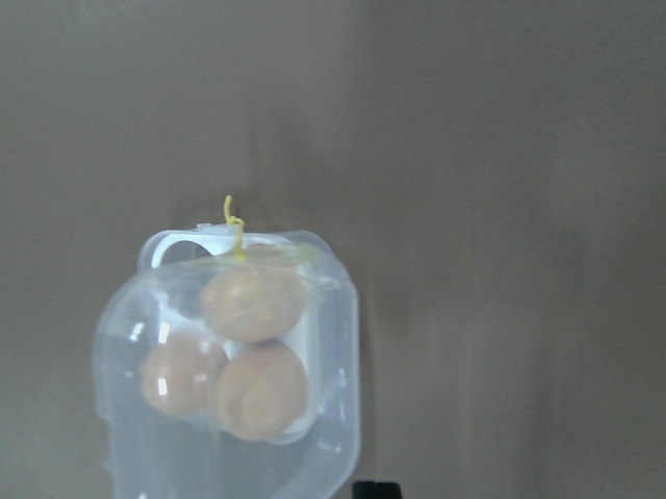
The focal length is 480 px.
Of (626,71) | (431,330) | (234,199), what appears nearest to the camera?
(626,71)

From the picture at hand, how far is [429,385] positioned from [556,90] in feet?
0.472

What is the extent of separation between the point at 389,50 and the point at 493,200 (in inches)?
3.28

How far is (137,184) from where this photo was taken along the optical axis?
30.0cm

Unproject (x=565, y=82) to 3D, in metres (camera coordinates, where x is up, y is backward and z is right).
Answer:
(0.066, -0.193, 0.093)

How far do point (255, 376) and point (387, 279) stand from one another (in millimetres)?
79

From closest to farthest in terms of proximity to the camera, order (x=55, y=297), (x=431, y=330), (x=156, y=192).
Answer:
(x=431, y=330) < (x=156, y=192) < (x=55, y=297)

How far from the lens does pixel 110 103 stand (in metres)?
0.300

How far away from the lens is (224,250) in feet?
0.789

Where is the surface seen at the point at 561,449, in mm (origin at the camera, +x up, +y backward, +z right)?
(-89, -213, 101)

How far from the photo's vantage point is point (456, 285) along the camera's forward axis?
0.223 m

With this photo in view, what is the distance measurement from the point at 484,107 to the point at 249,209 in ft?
0.435

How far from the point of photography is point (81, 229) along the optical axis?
1.077ft

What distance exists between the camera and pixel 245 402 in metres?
0.227

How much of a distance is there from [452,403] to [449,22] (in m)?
0.175

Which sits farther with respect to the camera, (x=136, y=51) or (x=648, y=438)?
(x=136, y=51)

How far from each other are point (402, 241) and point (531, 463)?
0.117 metres

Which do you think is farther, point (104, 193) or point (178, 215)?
point (104, 193)

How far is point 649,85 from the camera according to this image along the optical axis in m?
0.181

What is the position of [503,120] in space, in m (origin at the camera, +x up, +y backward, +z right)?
(0.054, -0.204, 0.072)

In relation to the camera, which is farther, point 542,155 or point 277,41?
point 277,41

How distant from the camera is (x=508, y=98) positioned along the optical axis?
0.202 metres

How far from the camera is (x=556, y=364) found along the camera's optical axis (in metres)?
0.209
